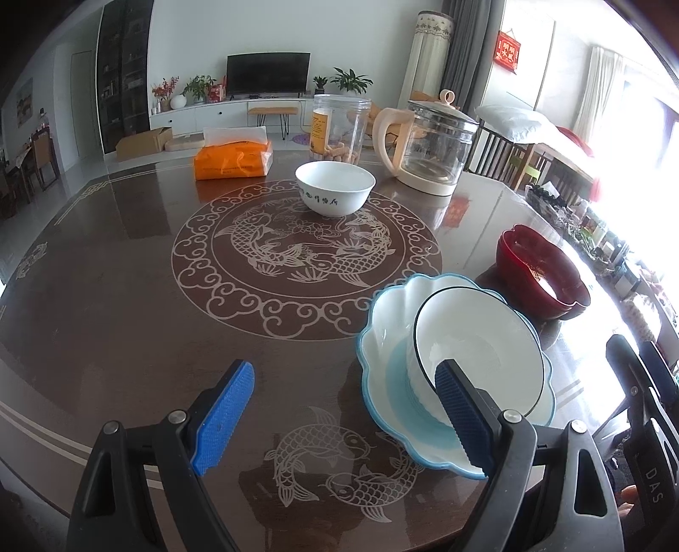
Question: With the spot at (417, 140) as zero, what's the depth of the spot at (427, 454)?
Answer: around -0.308 m

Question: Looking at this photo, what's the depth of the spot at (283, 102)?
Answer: around 2.080 m

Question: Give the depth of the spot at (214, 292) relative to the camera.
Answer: around 0.244 m

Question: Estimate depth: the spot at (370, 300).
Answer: around 0.268 m

